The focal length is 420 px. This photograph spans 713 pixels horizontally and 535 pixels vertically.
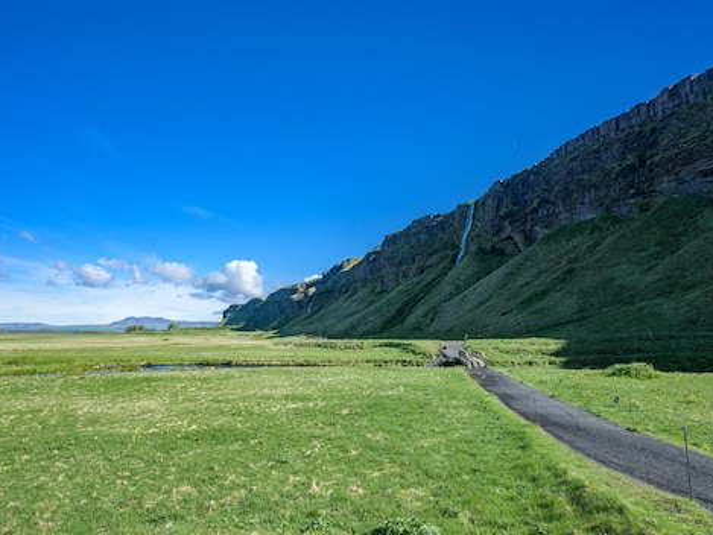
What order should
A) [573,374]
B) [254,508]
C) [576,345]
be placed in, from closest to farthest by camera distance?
[254,508]
[573,374]
[576,345]

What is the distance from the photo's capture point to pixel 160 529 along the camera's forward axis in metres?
13.3

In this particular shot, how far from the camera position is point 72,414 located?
1211 inches

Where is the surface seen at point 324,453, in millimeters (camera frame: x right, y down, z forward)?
(-1679, 9294, 21032)

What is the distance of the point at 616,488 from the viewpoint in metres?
15.0

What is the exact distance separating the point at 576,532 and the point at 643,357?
5353cm

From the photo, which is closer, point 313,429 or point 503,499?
point 503,499

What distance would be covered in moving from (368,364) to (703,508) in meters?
57.0

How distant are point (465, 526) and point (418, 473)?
194 inches

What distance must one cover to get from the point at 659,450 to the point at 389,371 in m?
39.5

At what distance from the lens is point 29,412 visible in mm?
30981

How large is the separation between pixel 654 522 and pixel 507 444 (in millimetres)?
9552

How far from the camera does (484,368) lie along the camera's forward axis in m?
60.2

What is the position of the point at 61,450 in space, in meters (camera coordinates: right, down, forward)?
(-16.18, 10.06, 21.77)

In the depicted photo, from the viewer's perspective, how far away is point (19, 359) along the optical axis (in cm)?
7208

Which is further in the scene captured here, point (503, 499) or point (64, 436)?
point (64, 436)

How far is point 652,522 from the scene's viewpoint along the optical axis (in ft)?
40.3

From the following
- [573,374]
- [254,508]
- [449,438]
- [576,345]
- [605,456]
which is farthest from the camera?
[576,345]

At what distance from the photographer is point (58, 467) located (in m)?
19.2

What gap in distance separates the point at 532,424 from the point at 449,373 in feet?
95.4

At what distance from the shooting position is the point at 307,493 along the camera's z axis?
16.2 metres

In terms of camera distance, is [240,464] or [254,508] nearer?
[254,508]

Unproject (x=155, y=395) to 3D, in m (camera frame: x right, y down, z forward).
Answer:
(-19.49, 12.47, 39.30)
